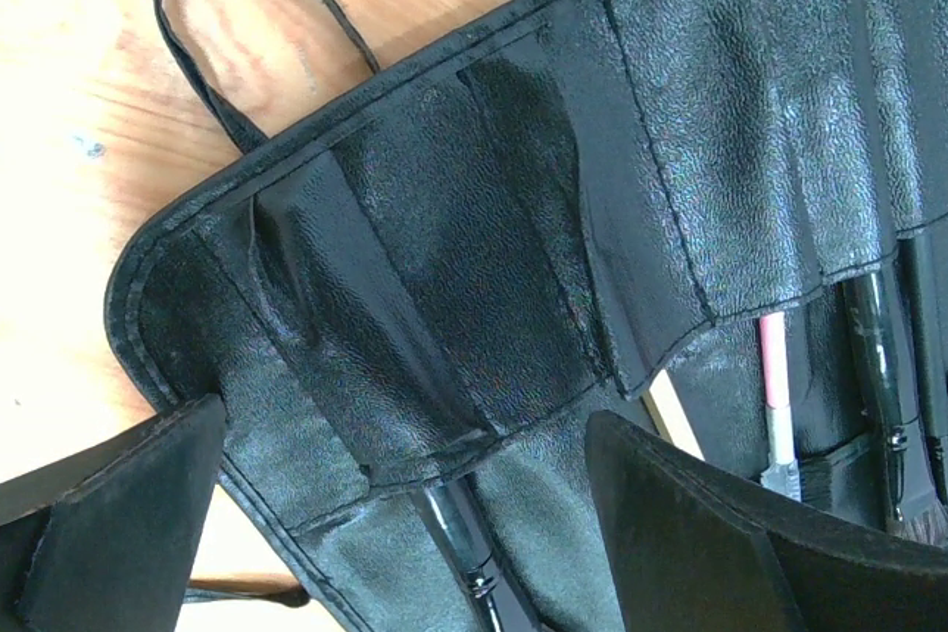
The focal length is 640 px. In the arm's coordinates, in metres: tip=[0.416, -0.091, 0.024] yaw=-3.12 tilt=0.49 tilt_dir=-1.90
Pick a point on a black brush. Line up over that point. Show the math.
Black brush: pixel (914, 517)
Spot straight below the gripper: (398, 406)
Error right in the picture ≈ 0.153 m
Error up in the picture ≈ -0.044 m
Picture right, in the arm's axes = (cos(yaw), sin(yaw)) = (cos(-3.12), sin(-3.12)) = (-1.000, -0.022)
Picture up, in the arm's axes = (-sin(yaw), cos(yaw)) = (0.022, -1.000)
Move = error right × picture right + error up × picture up = 0.153 × (-1.000, -0.022) + (-0.044) × (0.022, -1.000) = (-0.154, 0.041) m
New position = tip + move = (0.416, -0.091) + (-0.154, 0.041) = (0.262, -0.050) m
Length of the move = √((-0.154)² + 0.041²) = 0.159 m
Lined up before moving (within 0.02 m)? 0.159 ≥ 0.02, so no
